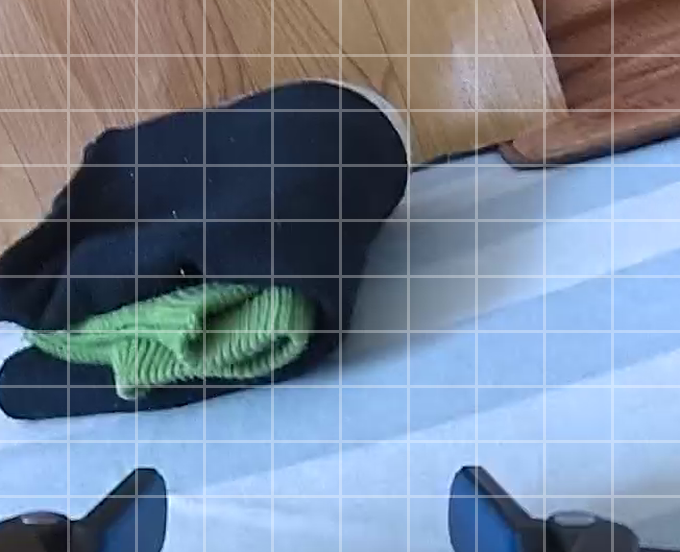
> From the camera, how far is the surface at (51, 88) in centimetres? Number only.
41.0
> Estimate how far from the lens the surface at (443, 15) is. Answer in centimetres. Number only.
36.8
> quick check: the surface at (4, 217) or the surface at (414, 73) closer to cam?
surface at (414, 73)
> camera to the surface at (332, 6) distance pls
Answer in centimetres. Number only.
37.6
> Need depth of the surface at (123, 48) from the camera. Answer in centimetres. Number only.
39.7
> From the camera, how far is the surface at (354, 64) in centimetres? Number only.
38.5
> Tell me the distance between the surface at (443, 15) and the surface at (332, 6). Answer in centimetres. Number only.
5.6
